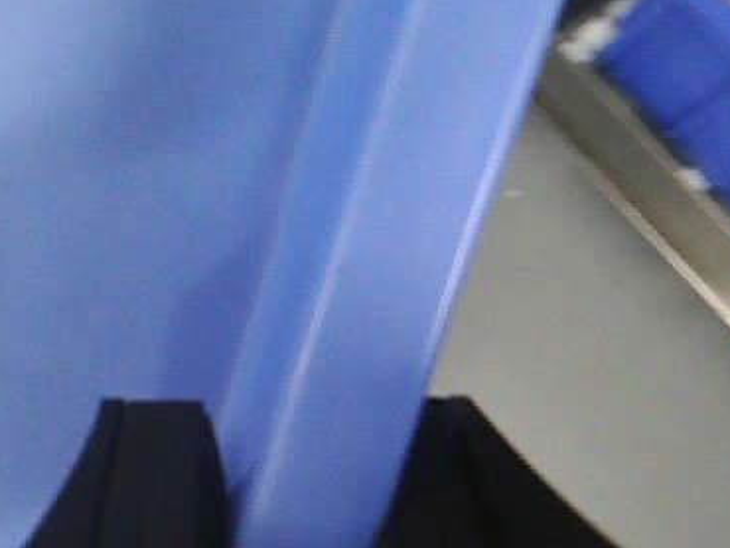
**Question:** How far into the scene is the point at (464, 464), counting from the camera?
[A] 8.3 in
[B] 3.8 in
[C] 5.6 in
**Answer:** B

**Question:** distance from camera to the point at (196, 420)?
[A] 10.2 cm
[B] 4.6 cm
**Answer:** A

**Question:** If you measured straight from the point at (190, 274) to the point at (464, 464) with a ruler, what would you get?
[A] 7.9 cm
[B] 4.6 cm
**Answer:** A

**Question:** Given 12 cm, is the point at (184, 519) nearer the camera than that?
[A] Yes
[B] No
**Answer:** A

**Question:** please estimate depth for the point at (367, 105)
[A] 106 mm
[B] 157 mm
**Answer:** A

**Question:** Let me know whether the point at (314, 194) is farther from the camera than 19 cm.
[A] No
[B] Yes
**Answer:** A

